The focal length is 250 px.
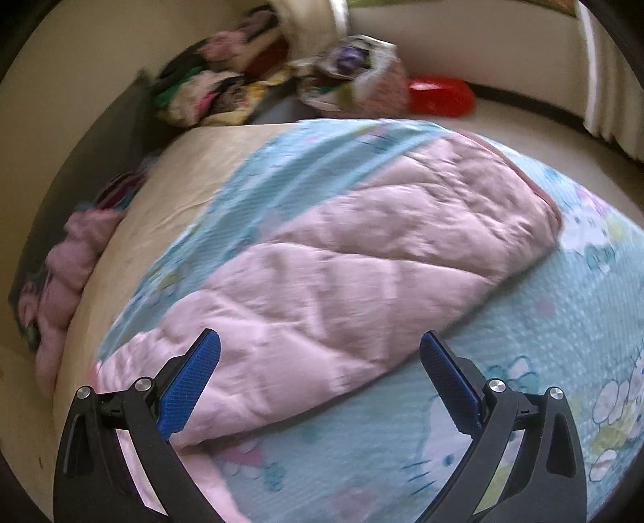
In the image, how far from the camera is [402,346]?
0.441ft

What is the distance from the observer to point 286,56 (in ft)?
3.41

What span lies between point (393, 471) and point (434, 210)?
6.87 inches

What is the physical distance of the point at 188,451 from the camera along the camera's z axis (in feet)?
0.55

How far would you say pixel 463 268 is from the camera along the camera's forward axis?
5.20 inches

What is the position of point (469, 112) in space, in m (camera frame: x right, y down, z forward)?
(0.769, -0.788, 0.921)

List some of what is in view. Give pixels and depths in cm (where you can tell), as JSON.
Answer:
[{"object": "blue sheet", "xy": [523, 381]}, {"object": "full bag", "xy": [354, 75], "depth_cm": 90.3}]

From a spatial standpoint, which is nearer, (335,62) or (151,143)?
(335,62)

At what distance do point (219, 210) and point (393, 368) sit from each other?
1.046ft

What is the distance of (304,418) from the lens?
147mm

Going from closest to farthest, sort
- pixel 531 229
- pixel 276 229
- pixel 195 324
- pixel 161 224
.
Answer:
pixel 531 229 < pixel 195 324 < pixel 276 229 < pixel 161 224

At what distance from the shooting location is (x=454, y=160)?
0.561 feet

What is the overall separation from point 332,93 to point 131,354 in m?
1.25

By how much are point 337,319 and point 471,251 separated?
0.10 m

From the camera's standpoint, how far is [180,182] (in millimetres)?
583

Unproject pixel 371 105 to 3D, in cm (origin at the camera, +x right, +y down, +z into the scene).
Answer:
(24.9, -77.5, 100.3)

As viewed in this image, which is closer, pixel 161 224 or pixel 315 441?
pixel 315 441

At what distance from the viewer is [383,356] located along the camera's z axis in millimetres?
137
